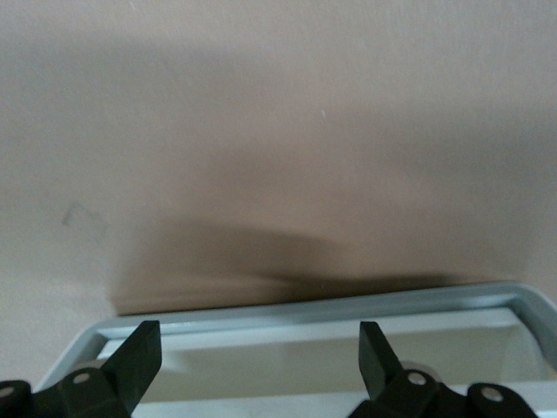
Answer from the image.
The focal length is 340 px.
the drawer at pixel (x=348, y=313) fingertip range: 2.4 inches.
